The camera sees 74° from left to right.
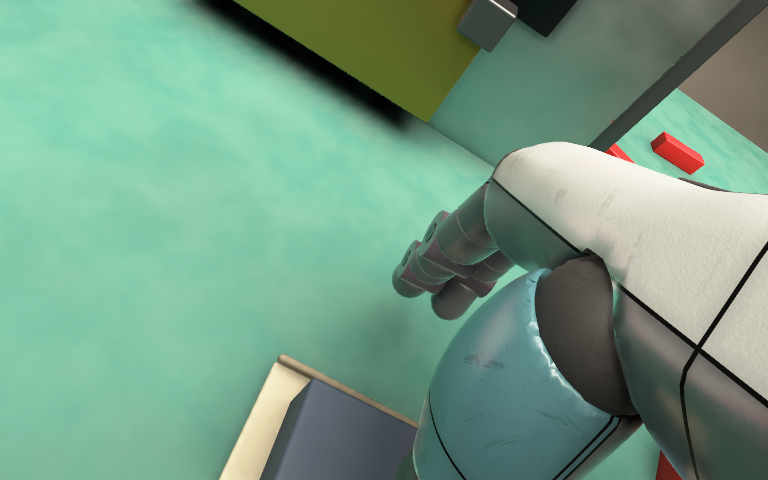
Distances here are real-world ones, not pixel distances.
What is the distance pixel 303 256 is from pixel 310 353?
6.2cm

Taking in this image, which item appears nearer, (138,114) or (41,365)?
(41,365)

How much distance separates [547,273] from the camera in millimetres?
109

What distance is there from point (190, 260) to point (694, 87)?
2500 mm

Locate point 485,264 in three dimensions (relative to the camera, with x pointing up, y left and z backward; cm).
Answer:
(-1.1, -4.7, -23.6)

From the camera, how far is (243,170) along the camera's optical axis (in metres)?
0.32

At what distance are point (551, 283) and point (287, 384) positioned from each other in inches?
7.12

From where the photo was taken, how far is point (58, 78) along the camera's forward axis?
0.30 metres

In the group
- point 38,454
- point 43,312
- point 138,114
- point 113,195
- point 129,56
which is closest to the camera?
point 38,454

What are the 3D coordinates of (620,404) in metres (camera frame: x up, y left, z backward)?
(-0.029, -0.041, -0.090)

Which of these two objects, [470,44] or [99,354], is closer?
[99,354]

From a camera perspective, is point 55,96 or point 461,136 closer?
point 55,96

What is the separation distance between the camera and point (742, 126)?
7.423 ft

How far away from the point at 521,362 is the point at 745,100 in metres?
2.66

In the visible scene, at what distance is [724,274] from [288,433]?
0.18 m

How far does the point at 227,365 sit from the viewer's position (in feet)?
0.81

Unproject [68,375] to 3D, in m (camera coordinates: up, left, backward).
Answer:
(-0.056, 0.131, -0.212)

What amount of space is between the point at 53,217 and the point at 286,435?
15.5 cm

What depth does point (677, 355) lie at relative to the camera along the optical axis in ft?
0.24

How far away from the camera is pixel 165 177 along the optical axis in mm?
293

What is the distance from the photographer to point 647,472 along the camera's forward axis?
33.9 centimetres

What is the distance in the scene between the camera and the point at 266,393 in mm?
241

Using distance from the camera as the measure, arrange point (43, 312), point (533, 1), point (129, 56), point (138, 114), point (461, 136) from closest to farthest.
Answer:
point (43, 312)
point (138, 114)
point (129, 56)
point (533, 1)
point (461, 136)
